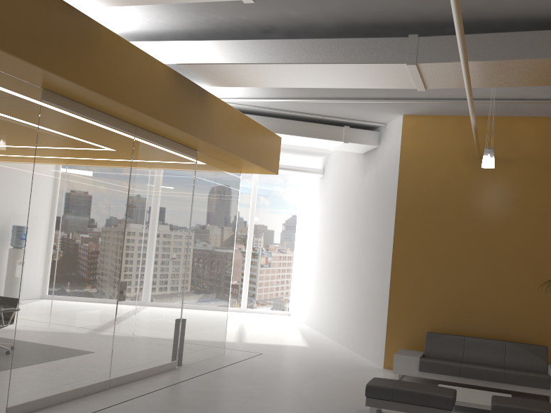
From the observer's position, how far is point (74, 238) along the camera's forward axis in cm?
693

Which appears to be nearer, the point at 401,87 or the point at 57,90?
the point at 57,90

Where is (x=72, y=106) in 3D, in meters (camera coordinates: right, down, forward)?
(-2.18, -1.08, 6.77)

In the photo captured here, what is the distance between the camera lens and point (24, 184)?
615cm

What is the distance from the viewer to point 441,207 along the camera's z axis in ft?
35.2

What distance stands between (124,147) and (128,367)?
2840 millimetres

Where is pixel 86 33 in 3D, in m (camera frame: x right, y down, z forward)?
(-1.84, -1.69, 6.14)

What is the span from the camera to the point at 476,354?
987cm

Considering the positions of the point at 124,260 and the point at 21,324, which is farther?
the point at 124,260

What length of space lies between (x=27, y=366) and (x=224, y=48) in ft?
13.7

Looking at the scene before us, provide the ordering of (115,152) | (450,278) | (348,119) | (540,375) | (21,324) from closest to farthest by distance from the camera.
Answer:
1. (21,324)
2. (115,152)
3. (540,375)
4. (450,278)
5. (348,119)

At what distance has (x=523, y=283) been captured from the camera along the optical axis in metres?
10.2

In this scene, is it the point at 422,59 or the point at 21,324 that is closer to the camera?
the point at 21,324

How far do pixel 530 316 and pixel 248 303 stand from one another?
32.4ft

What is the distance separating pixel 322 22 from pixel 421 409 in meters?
4.55

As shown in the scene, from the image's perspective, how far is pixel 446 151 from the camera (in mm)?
10805

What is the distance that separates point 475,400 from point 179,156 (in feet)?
17.2

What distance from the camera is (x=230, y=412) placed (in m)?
7.03

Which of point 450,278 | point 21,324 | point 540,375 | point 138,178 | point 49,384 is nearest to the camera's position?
point 21,324

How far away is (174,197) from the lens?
8970 millimetres

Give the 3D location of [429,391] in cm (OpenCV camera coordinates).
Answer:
(177, 212, 707)

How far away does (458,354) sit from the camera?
9941 millimetres

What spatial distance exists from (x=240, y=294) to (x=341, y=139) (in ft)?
25.7
